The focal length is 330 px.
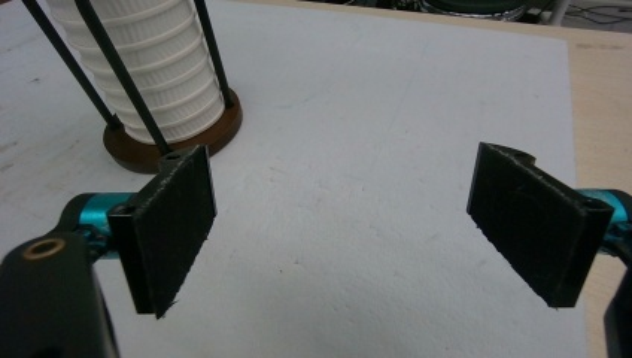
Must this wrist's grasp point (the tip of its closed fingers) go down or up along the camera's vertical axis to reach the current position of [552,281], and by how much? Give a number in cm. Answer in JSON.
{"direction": "down", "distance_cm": 1.7}

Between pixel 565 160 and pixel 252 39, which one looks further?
pixel 252 39

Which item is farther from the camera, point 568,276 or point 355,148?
point 355,148

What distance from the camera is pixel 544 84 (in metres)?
0.271

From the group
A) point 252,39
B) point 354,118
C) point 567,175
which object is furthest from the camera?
point 252,39

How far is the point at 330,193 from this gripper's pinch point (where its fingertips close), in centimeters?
9.6

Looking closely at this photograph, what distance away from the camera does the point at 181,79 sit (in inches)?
8.23

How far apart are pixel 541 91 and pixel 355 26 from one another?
0.204m

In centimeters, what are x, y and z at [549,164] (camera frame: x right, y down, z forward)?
(15.4, -0.9, 21.2)

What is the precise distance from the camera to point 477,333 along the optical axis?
0.482 feet

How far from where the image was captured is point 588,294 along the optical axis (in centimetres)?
15.6

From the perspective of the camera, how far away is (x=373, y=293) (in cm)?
16.3

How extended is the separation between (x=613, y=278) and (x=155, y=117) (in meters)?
0.275

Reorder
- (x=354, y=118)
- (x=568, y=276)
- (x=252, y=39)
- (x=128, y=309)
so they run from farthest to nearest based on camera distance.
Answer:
(x=252, y=39), (x=354, y=118), (x=128, y=309), (x=568, y=276)

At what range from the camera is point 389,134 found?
0.792 feet

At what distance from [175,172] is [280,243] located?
0.363ft

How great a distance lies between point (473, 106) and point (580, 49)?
0.167 meters

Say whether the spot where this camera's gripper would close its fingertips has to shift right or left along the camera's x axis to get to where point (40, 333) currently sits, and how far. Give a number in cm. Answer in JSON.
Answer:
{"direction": "left", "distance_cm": 4.8}

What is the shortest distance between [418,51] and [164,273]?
31.8 cm

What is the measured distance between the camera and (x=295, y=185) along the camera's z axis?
0.703 ft

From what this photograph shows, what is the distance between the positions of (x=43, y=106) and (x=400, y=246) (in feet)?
1.130

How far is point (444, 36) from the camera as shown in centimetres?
33.8

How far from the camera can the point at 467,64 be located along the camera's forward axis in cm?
29.8

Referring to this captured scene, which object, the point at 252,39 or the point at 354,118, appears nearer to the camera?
the point at 354,118

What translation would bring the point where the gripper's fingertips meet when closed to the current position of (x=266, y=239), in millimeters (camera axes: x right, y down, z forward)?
(-38, 29, 76)

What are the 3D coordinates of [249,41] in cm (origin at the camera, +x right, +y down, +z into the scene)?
(-7.5, -15.5, 36.5)

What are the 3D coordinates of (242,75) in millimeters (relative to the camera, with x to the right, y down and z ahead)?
(-72, -101, 316)
